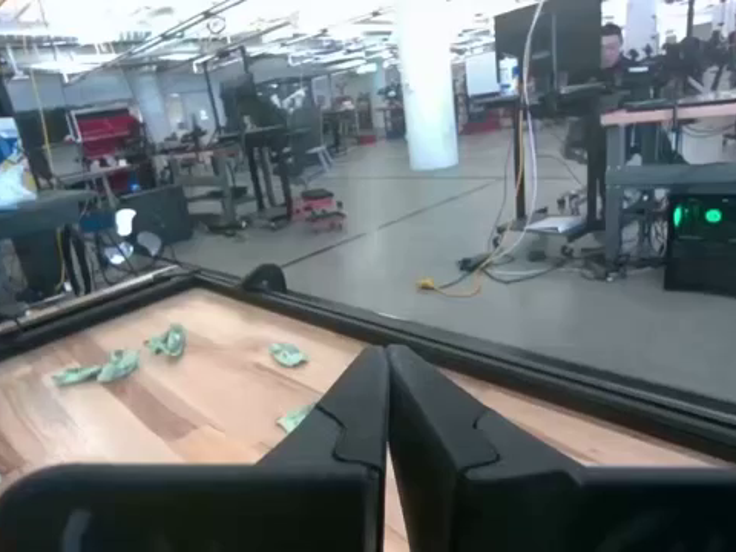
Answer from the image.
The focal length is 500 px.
depth of the surface at (65, 39)
Use metres.

About 4.06 metres.

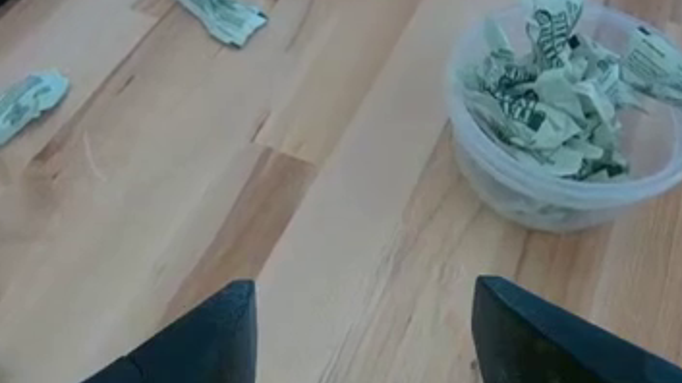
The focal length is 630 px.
depth of the surface at (418, 370)
Use metres.

About 0.24 metres.

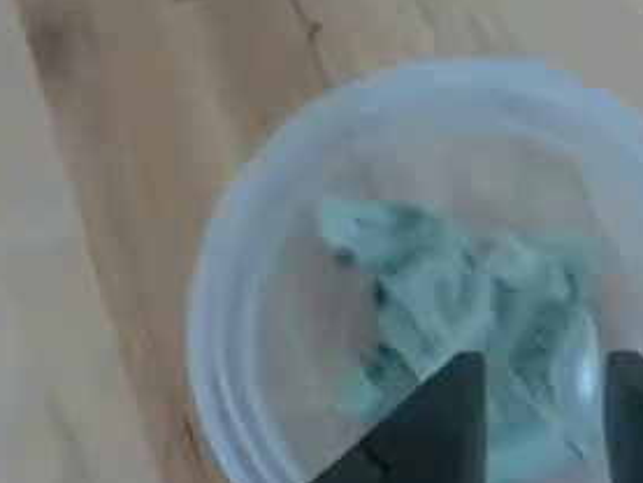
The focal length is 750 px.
depth of the surface at (319, 172)
Use metres.

About 0.16 metres.

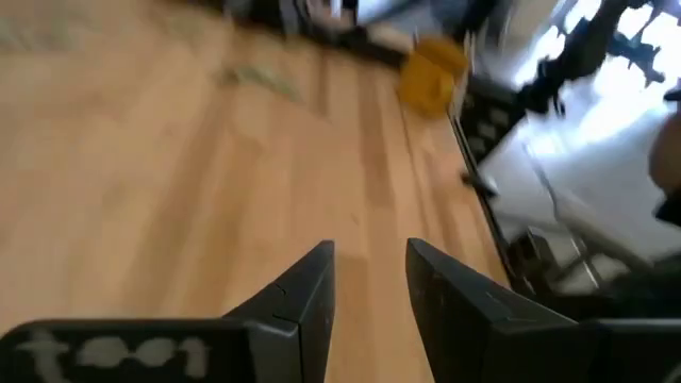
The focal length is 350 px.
depth of the surface at (216, 187)
Use metres.

About 0.36 metres.

